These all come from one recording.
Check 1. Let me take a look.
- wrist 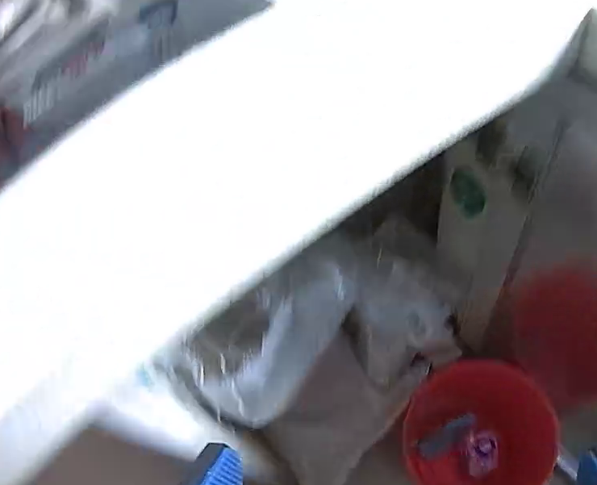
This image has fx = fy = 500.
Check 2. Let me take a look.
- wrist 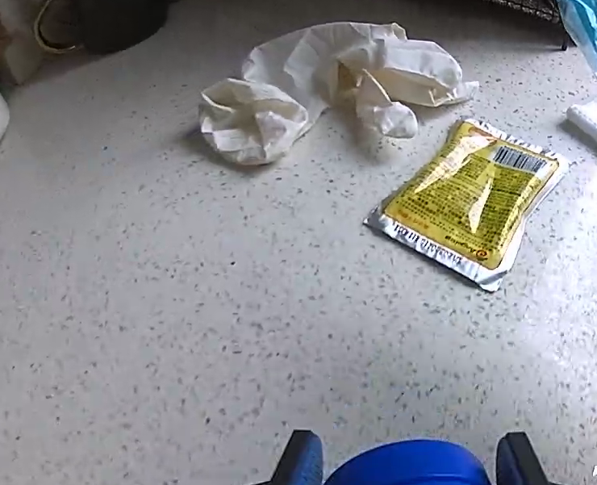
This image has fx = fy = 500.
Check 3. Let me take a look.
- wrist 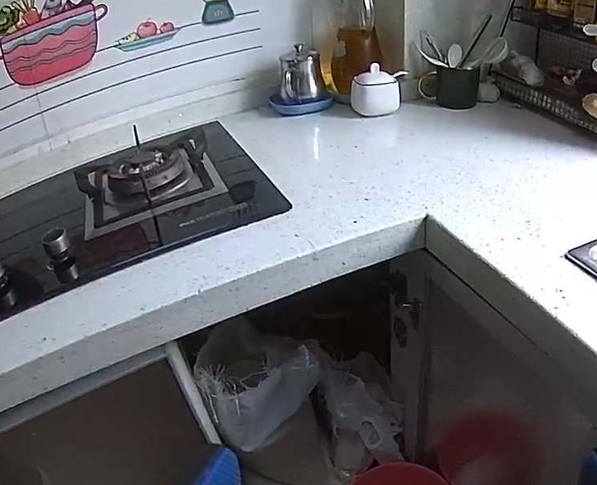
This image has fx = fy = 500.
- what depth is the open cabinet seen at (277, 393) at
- 72.0 centimetres
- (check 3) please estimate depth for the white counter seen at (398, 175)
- 66.2 centimetres
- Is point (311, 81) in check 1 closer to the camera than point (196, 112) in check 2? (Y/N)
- Y
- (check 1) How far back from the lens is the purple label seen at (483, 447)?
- 72.0 centimetres
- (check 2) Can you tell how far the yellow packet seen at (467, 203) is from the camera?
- 22.4 centimetres
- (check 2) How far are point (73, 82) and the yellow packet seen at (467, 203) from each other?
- 31.6 centimetres
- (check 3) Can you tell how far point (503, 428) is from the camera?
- 56.8 centimetres
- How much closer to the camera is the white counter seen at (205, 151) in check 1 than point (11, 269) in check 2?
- 6.6 centimetres
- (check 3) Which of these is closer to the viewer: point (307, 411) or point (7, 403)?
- point (7, 403)
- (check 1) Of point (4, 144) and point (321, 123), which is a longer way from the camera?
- point (4, 144)
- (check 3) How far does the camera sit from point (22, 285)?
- 55.6 centimetres
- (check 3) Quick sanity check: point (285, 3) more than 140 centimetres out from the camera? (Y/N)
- N
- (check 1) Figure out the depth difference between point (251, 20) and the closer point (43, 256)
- 5.4 centimetres
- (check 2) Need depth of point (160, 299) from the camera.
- 22.0 centimetres
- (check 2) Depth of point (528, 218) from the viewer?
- 22.1 centimetres
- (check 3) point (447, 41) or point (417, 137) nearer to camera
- point (417, 137)
